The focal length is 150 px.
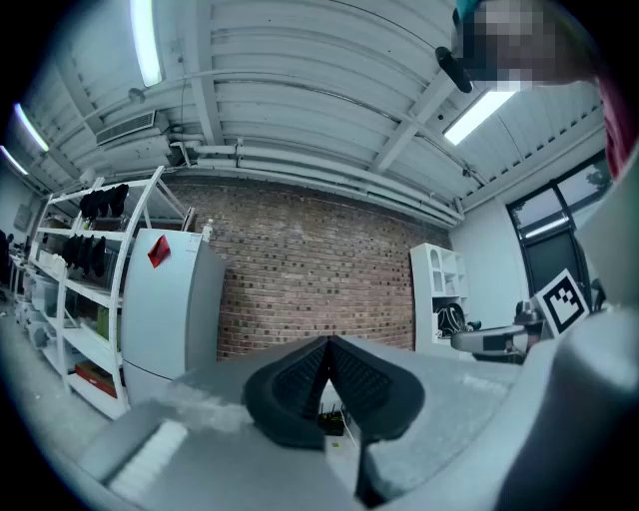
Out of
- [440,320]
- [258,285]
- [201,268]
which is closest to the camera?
[201,268]

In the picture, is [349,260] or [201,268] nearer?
[201,268]

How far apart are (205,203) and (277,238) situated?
901 mm

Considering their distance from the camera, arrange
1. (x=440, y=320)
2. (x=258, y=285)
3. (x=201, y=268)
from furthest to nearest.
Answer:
(x=440, y=320) > (x=258, y=285) > (x=201, y=268)

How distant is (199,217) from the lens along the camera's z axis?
4.160 feet

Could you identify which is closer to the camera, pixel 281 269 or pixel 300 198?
pixel 281 269

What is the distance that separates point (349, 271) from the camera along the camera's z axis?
1526mm

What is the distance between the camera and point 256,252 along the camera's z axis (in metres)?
1.335

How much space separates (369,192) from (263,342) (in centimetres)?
196.6

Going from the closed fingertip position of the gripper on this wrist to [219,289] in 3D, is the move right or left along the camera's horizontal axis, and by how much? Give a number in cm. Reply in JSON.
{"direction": "left", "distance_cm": 81.5}

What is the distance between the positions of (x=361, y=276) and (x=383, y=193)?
3.408ft

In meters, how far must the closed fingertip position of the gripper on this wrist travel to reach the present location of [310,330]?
1.311

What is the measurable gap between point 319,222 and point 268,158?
2.846 feet

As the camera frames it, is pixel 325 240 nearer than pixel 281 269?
No

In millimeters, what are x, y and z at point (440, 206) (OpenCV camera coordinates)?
(1660, -699, 1721)

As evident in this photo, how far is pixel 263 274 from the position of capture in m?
1.296

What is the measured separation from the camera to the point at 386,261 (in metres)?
1.690

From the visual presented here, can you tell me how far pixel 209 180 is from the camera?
1403 millimetres

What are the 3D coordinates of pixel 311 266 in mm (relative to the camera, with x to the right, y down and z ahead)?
(-101, 105, 1434)

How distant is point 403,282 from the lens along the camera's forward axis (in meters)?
1.677

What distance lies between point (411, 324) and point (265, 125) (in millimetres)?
2781

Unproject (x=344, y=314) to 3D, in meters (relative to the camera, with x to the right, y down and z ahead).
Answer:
(0.225, 0.568, 1.386)

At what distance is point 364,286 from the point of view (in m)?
1.525

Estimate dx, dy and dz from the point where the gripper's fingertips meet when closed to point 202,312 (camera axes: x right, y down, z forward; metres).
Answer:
(-0.753, 0.302, 0.653)

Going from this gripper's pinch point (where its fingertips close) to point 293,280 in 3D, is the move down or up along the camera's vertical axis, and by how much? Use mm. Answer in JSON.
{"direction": "down", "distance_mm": 175}

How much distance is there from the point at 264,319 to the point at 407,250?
187.5 cm

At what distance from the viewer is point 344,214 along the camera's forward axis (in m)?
1.724
